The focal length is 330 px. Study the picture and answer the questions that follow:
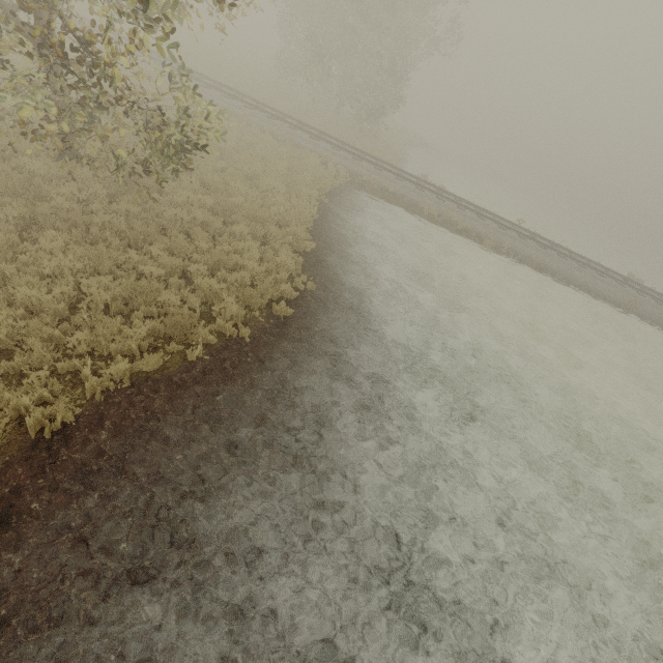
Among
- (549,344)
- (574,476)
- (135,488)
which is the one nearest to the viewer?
(135,488)

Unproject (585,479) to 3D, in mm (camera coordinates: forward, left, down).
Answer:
(8484, -6509, 3778)

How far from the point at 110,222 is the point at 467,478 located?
1011cm

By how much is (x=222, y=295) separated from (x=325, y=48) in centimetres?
2805

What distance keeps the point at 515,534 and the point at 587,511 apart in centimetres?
264

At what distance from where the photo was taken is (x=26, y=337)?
17.6 ft

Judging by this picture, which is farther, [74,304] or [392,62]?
[392,62]

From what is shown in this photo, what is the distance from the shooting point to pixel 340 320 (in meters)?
9.19

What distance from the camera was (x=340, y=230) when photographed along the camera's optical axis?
13.5 meters

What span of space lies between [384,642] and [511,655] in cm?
215

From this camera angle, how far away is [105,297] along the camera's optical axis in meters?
6.15

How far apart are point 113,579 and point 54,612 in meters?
0.55

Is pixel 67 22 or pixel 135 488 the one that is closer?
pixel 135 488

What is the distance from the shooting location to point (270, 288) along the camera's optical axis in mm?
8102

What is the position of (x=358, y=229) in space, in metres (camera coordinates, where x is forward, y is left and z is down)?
(14.33, -1.19, -4.41)

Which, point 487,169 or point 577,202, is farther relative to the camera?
point 577,202

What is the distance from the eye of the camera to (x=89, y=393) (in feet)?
17.3

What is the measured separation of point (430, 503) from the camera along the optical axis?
6277 millimetres

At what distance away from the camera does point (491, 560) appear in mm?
5949

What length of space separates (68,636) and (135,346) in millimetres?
3857

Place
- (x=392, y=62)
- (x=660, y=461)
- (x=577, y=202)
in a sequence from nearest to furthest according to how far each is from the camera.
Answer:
(x=660, y=461), (x=392, y=62), (x=577, y=202)

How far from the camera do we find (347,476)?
19.8 feet
